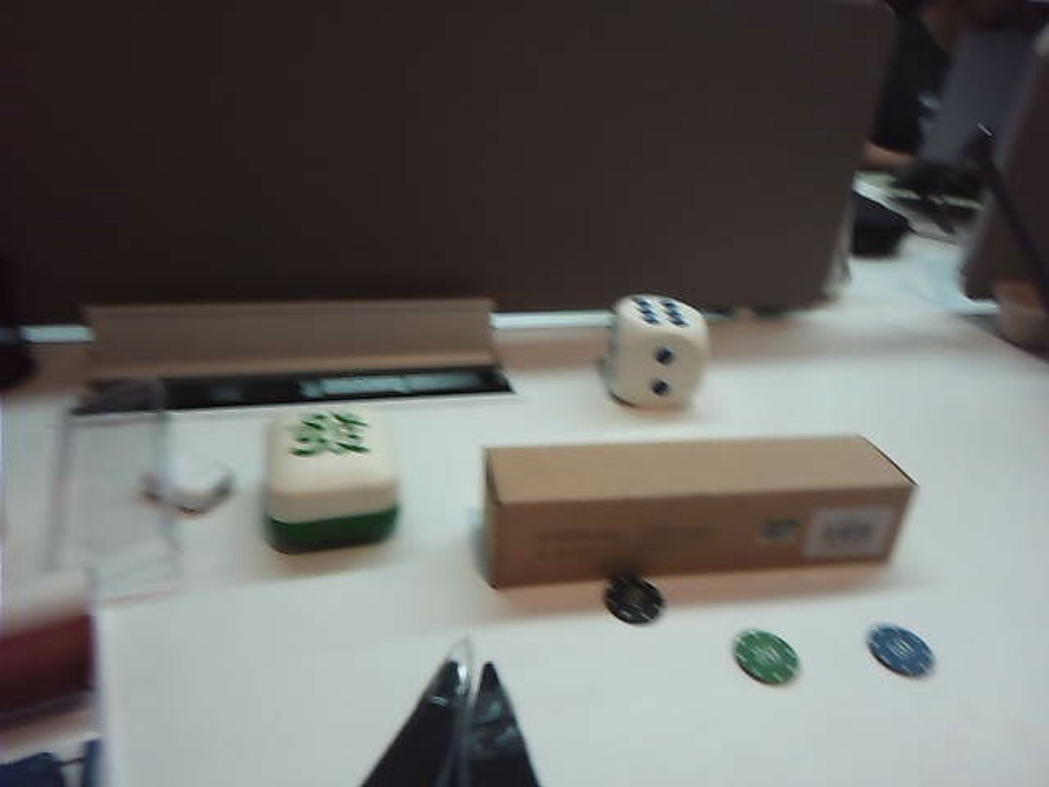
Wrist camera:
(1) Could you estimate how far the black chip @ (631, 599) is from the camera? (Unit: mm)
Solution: 483
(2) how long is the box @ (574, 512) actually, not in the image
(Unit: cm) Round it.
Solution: 29
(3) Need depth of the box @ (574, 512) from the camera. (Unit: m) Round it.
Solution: 0.47
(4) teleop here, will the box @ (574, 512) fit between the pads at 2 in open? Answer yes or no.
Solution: no
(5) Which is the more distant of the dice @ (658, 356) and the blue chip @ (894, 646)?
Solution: dice
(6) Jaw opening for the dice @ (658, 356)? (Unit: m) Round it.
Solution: 0.09
